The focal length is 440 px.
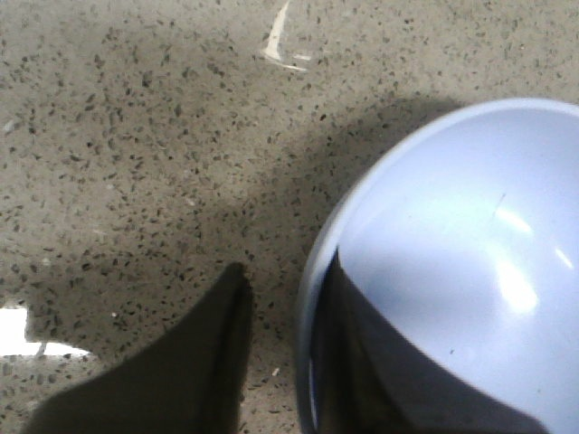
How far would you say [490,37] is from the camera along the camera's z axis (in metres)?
0.189

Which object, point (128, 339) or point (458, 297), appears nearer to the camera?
point (128, 339)

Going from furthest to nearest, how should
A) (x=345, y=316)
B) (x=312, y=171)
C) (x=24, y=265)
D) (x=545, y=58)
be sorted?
1. (x=545, y=58)
2. (x=312, y=171)
3. (x=24, y=265)
4. (x=345, y=316)

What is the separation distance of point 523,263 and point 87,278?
0.161 m

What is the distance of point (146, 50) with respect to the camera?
0.154m

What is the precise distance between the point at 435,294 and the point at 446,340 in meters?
0.018

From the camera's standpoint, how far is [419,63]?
18.0 centimetres

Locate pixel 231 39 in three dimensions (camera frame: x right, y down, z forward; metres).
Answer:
(-0.021, -0.057, 0.161)

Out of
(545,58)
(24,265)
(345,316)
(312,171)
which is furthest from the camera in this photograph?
(545,58)

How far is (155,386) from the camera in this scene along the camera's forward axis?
65mm

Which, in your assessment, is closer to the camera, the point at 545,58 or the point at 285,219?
the point at 285,219

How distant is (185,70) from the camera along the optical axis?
0.156 meters

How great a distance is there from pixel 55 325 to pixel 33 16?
100 millimetres

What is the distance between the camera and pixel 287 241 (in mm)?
162

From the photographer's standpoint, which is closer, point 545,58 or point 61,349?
point 61,349

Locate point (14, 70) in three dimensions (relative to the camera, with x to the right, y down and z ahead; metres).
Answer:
(-0.088, -0.040, 0.143)

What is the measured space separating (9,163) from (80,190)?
0.073 feet

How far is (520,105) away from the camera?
0.127 m

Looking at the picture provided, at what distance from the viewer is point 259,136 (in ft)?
0.530

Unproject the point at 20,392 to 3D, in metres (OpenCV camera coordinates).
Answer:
(-0.084, 0.061, 0.138)

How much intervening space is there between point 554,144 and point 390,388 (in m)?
0.116

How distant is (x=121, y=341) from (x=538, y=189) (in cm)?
15.6

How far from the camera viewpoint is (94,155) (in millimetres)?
147
